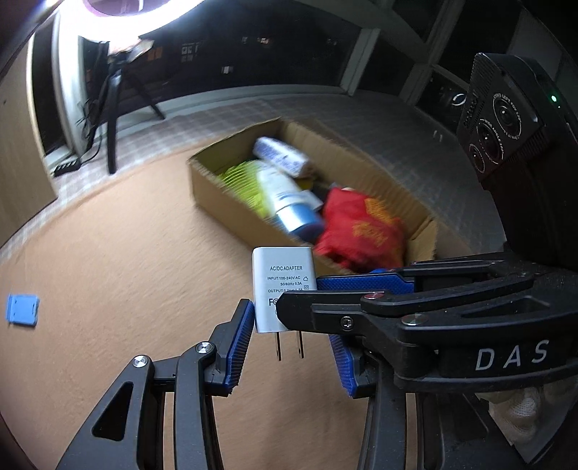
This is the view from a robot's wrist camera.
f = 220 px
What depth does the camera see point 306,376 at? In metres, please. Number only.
0.17

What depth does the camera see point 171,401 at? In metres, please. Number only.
0.13

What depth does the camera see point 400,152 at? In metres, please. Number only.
0.50

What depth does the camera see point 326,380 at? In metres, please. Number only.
0.17

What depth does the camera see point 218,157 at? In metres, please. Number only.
0.23

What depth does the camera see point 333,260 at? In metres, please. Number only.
0.20

